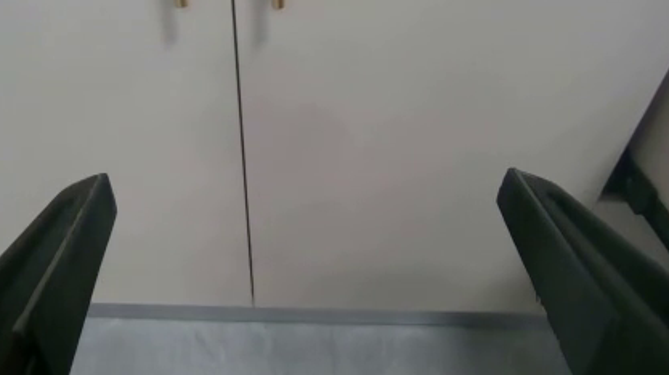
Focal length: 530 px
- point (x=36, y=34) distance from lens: 44 centimetres.
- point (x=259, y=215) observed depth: 61 centimetres.
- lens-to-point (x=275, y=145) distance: 55 centimetres.
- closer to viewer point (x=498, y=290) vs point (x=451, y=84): Point (x=451, y=84).
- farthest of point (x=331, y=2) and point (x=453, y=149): Point (x=453, y=149).
